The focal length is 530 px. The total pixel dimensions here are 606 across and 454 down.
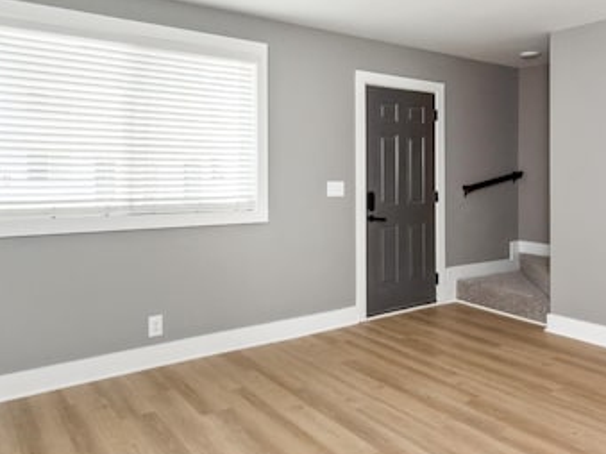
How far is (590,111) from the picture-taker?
393 centimetres

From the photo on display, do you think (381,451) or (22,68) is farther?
(22,68)

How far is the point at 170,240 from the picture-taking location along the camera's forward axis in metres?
3.65

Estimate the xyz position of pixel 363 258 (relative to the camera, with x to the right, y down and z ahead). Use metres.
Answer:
(0.54, 0.26, 4.63)

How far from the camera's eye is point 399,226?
4836 mm

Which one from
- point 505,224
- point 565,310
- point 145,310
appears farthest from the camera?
point 505,224

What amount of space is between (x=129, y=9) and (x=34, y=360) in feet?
7.26

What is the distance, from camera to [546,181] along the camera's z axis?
5.44 m

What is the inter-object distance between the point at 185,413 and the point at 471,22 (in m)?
3.35

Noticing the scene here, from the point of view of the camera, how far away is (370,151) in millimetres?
4584

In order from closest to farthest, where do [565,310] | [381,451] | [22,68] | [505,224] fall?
[381,451], [22,68], [565,310], [505,224]

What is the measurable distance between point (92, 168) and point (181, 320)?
1.18m

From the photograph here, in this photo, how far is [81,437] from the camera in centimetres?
275

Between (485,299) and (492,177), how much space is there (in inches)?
51.8

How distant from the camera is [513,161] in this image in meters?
5.64

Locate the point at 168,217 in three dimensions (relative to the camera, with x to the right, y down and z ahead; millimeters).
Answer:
(-898, -80, 3623)

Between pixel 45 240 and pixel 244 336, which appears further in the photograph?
pixel 244 336

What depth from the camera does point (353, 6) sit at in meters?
3.57

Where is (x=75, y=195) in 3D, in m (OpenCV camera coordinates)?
(-1.38, -0.20, 3.28)

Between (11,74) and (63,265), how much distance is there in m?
1.15

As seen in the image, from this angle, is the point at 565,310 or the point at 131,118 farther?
the point at 565,310

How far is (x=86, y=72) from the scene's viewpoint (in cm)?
324

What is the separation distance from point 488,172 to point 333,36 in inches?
90.4
